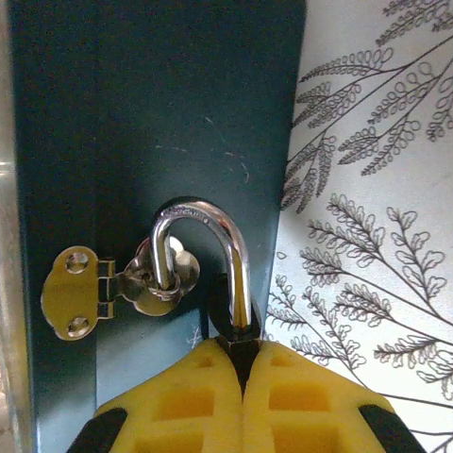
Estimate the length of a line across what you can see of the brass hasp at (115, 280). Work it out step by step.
Physical size ≈ 3.8 cm
Endpoints: (42, 302), (194, 258)
Size in pixels = sqrt((194 - 42)^2 + (302 - 258)^2) = 158 px
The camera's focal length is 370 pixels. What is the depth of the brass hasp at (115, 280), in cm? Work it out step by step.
Distance = focal length * physical size / size in pixels = 370 * 3.8 / 158 = 8.9 cm
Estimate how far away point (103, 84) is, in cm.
7.2
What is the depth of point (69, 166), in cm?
7.2
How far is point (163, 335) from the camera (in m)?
0.102
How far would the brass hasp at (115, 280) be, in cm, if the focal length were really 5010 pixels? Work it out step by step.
Distance = focal length * physical size / size in pixels = 5010 * 3.8 / 158 = 120.5 cm
